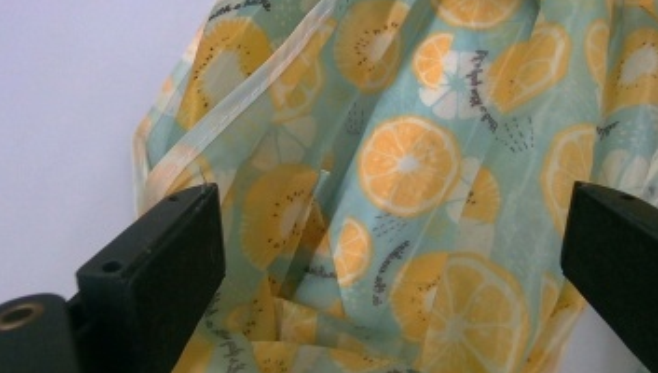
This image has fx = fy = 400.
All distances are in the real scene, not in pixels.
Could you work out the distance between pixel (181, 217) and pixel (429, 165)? 14.6 centimetres.
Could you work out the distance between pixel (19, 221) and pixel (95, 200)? 5.0 centimetres.
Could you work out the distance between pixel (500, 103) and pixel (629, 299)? 14.7 centimetres.
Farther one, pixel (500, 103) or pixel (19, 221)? Pixel (19, 221).
